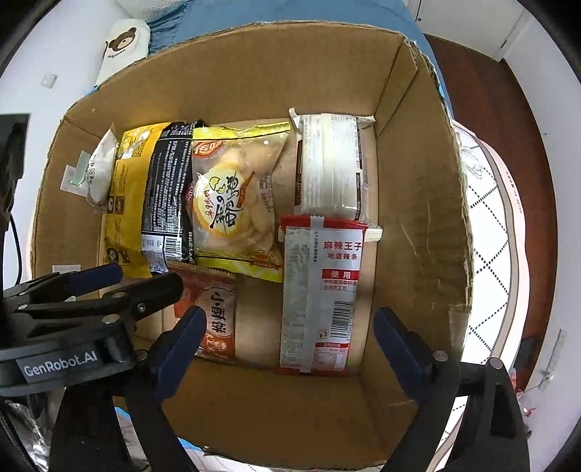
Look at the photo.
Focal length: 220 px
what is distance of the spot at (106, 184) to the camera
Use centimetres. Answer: The camera is 14.7 cm from the spot at (106, 184).
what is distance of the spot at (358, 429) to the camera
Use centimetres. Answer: The camera is 9.2 cm from the spot at (358, 429).
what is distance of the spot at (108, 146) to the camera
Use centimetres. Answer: The camera is 14.1 cm from the spot at (108, 146).
